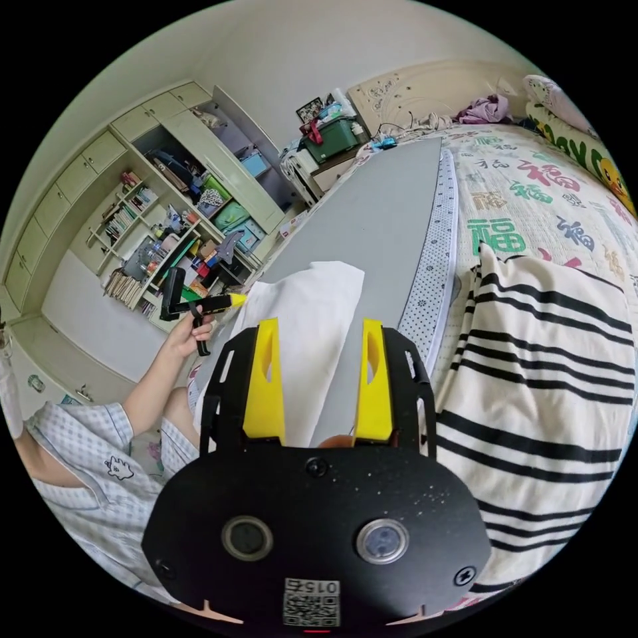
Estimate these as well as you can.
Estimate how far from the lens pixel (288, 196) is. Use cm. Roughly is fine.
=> 299 centimeters
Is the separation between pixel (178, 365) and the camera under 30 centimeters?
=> no
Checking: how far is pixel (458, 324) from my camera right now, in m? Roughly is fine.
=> 0.20 meters
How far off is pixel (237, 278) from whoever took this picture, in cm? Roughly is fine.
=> 240 centimeters
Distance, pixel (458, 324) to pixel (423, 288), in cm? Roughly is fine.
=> 8 centimeters
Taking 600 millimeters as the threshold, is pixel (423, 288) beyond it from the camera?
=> no
